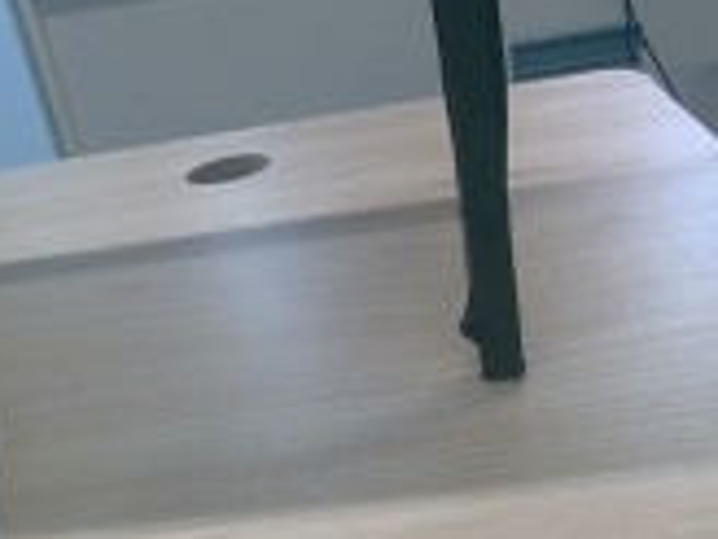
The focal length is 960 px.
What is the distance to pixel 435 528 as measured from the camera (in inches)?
8.98

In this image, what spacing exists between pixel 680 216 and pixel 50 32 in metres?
1.481

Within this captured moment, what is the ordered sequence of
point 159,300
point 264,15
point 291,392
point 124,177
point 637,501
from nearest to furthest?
point 637,501
point 291,392
point 159,300
point 124,177
point 264,15

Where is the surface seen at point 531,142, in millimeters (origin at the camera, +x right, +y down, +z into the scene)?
(89, -65, 497)

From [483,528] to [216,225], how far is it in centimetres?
27.2

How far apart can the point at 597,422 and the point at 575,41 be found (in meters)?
1.477

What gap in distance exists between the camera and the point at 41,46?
165.3 centimetres

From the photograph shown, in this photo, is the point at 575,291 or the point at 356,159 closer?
the point at 575,291

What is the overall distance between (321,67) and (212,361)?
1374 mm

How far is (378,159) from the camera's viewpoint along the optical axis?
0.513 m

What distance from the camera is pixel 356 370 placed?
308mm

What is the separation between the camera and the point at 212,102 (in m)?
1.683

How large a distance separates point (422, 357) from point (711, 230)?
0.429ft

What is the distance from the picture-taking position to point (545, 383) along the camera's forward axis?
28.2 centimetres

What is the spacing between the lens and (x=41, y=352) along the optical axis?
0.364 metres

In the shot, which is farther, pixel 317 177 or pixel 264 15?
pixel 264 15

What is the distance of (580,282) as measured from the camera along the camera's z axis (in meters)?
0.340

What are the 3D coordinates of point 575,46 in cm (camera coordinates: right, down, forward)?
(36.6, -37.5, 164.3)

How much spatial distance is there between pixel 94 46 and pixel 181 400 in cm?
146.6

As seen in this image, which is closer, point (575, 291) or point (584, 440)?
point (584, 440)

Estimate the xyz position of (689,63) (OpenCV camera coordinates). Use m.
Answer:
(0.565, -0.350, 1.660)

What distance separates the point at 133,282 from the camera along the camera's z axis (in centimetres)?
41.5

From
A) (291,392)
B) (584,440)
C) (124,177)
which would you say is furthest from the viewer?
(124,177)
